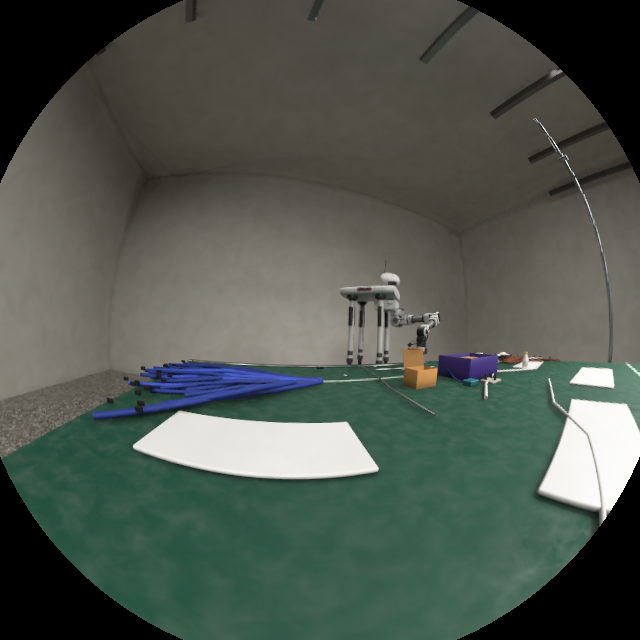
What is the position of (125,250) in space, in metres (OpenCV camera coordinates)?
(-3.835, -1.370, 2.703)

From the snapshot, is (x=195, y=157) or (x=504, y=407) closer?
(x=504, y=407)

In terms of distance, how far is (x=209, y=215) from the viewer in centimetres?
324.0

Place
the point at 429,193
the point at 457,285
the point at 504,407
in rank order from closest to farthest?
the point at 504,407 → the point at 429,193 → the point at 457,285

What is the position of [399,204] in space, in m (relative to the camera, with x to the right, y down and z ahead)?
(1.949, -2.831, 4.351)

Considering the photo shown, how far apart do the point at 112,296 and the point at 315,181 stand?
15.716 ft

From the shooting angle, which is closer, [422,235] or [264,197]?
[264,197]

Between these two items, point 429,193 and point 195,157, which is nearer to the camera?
point 195,157

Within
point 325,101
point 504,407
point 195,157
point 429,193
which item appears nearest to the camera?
point 504,407

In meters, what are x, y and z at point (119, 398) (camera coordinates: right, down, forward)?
(-0.622, 0.243, 0.404)

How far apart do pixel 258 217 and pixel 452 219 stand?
16.234 ft

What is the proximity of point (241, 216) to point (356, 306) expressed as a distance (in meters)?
2.80

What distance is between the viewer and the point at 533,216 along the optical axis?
8.528 ft

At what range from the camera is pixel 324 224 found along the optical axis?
3.87 meters

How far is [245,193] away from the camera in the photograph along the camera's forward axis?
344.2 cm

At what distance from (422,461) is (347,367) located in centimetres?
117.1

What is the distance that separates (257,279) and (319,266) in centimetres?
115.7

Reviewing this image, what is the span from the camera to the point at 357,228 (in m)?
4.07

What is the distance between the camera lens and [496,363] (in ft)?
3.21

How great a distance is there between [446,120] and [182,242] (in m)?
4.89

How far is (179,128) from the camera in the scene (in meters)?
1.84

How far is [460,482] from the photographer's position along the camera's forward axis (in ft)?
0.71

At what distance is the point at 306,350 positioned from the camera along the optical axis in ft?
12.02
